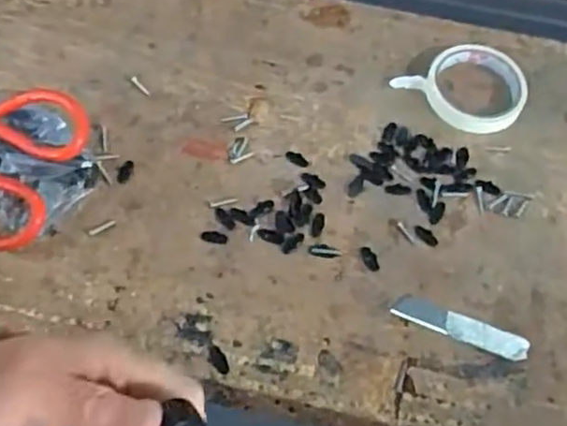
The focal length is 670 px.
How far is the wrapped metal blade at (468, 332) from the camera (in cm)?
52.3
